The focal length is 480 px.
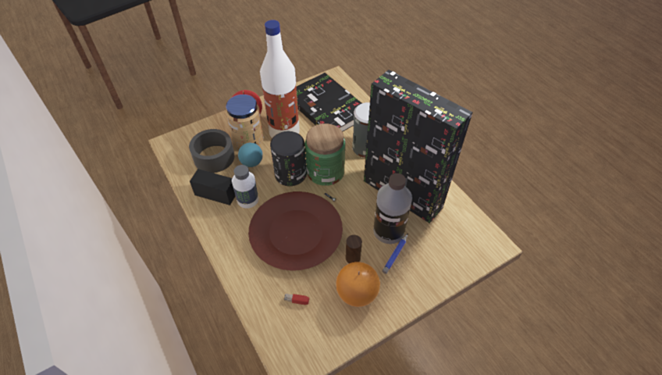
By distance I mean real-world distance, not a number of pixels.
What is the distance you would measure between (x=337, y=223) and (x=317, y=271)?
113mm

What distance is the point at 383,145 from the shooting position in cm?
95.9

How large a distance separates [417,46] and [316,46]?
52.3 centimetres

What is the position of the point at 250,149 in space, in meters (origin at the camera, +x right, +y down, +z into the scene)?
(-0.183, -0.086, 1.080)

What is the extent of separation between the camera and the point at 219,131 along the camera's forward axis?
1.13 m

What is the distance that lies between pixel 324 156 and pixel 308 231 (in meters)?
0.16

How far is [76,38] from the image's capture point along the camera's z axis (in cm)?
224.8

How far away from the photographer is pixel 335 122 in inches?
46.53

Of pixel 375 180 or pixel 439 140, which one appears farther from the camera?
pixel 375 180

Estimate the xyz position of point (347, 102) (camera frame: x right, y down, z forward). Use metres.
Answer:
(0.043, -0.218, 1.226)

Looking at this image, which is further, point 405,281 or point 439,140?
point 405,281

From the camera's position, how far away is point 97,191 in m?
1.19

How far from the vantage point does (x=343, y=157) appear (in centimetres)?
104.4

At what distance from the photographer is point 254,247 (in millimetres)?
968

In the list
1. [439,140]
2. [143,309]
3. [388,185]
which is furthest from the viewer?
[143,309]

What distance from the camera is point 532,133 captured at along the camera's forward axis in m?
2.08

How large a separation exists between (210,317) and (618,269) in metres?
1.42

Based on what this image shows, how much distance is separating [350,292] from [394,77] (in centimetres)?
39.9

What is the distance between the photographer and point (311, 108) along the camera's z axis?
1214mm

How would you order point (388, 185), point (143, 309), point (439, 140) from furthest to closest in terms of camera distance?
point (143, 309), point (388, 185), point (439, 140)

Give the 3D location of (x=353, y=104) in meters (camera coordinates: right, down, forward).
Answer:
(0.057, -0.213, 1.222)

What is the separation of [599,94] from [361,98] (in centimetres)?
154.3
